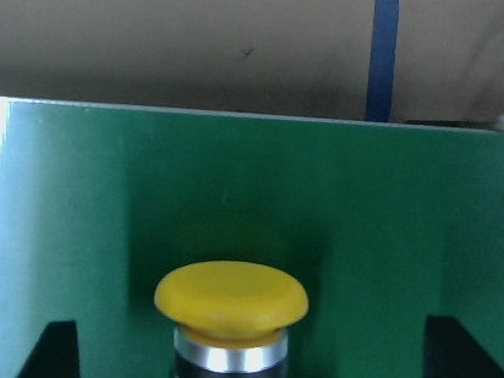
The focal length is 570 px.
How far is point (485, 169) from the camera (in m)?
0.163
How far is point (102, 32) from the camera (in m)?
0.236
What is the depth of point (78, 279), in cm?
16.6
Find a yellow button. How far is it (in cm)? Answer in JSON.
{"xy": [225, 301], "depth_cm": 14.2}
